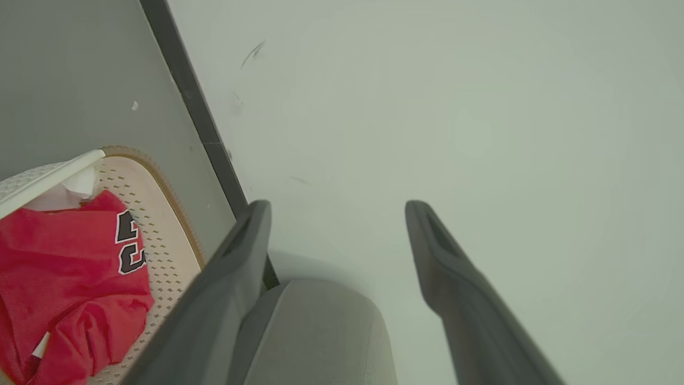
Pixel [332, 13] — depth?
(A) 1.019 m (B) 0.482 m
B
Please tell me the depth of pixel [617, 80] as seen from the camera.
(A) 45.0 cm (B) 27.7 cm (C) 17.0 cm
A
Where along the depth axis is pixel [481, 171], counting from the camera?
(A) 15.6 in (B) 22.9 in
B
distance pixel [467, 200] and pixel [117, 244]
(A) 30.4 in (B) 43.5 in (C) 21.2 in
C
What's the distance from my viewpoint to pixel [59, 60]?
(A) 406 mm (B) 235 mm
A
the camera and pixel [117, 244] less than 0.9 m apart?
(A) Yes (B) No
A
